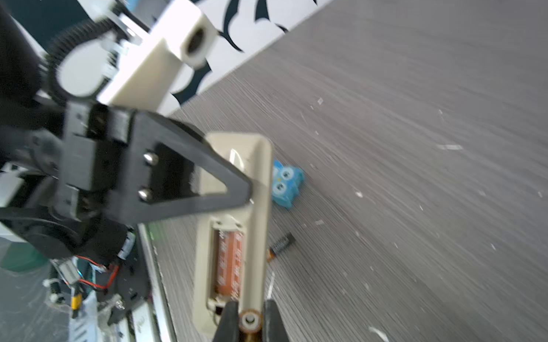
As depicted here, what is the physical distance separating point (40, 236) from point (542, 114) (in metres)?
0.559

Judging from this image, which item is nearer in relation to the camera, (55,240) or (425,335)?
(425,335)

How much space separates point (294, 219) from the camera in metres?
0.311

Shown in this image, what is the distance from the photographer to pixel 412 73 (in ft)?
1.318

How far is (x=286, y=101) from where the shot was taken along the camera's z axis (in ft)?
1.469

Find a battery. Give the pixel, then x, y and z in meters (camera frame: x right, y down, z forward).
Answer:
(251, 320), at (-0.008, 0.049, 0.085)

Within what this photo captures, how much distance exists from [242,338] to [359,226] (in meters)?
0.228

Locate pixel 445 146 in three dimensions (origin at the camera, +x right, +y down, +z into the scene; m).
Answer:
(0.201, -0.027, 0.316)

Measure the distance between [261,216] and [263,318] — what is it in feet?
0.262

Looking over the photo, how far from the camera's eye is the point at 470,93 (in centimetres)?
35.1

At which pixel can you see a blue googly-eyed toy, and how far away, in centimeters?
(285, 182), 32.3 centimeters

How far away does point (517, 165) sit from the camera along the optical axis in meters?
0.282

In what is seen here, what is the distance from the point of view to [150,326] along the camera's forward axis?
0.278 m

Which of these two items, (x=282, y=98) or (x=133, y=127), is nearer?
(x=133, y=127)

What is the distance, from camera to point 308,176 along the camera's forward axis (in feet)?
1.122

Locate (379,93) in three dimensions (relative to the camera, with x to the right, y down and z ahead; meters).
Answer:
(0.158, -0.111, 0.396)

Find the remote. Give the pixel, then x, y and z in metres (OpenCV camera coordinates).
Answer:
(259, 239), at (-0.011, 0.041, 0.159)

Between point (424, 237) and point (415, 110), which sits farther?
point (415, 110)

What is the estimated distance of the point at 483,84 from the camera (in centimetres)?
35.4

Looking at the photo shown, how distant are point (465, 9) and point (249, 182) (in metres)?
0.522
